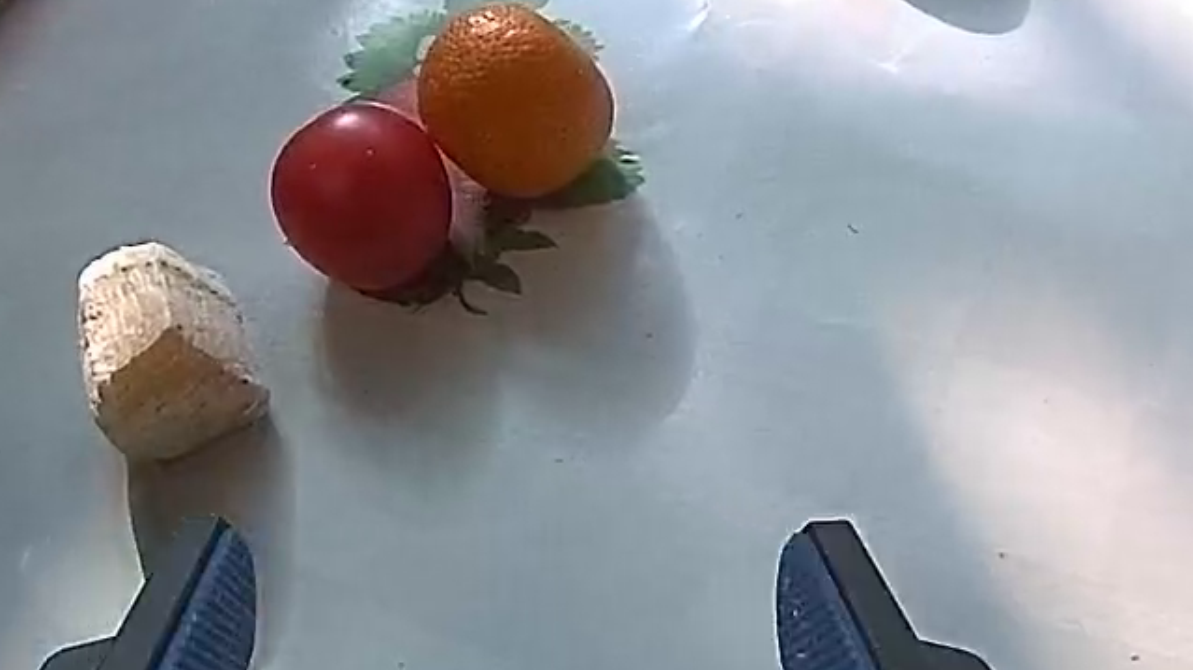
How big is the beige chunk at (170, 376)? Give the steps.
Actual size ≈ 3.7 cm
Edges: (128, 247), (194, 449)
Size in the image = sqrt((194 - 128)^2 + (449 - 247)^2) = 213 px
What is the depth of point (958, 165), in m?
0.190
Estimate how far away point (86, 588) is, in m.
0.185
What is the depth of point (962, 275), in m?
0.176
